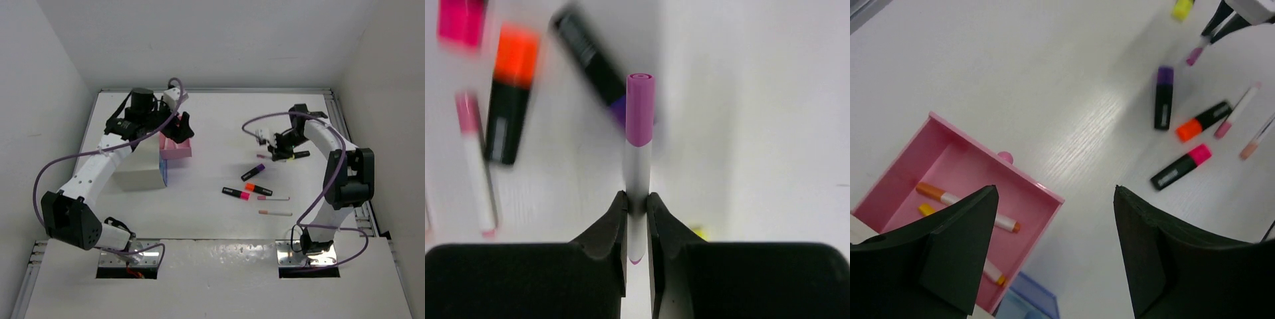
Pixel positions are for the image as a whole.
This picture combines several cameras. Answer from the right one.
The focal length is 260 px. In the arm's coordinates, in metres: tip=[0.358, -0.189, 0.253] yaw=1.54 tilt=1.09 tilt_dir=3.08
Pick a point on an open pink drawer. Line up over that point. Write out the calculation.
Open pink drawer: pixel (1029, 183)
Going straight down, the gripper lands at: (1052, 202)
Error right in the picture ≈ -0.022 m
Error up in the picture ≈ 0.018 m
Picture right, in the arm's axes = (cos(yaw), sin(yaw)) = (cos(1.54), sin(1.54)) = (0.031, 1.000)
Picture up, in the arm's axes = (-sin(yaw), cos(yaw)) = (-1.000, 0.031)
Move = error right × picture right + error up × picture up = -0.022 × (0.031, 1.000) + 0.018 × (-1.000, 0.031) = (-0.019, -0.021) m
New position = tip + move = (0.358, -0.189) + (-0.019, -0.021) = (0.339, -0.210) m
Distance to move = √((-0.019)² + (-0.021)²) = 0.028 m
Already lined up (within 0.02 m)? 0.028 ≥ 0.02, so no
